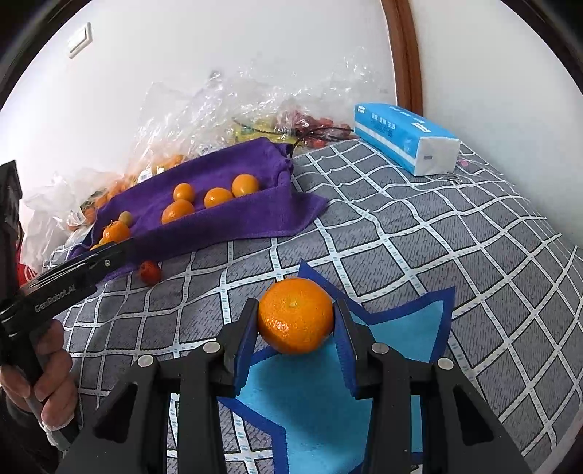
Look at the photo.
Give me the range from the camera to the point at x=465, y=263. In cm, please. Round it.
13cm
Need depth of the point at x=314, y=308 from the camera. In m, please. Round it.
0.10m
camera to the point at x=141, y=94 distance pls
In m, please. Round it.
0.34m
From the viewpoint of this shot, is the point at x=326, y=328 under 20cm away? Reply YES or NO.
YES
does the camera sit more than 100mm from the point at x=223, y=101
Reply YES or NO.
YES
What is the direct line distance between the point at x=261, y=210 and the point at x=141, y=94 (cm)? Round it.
48cm
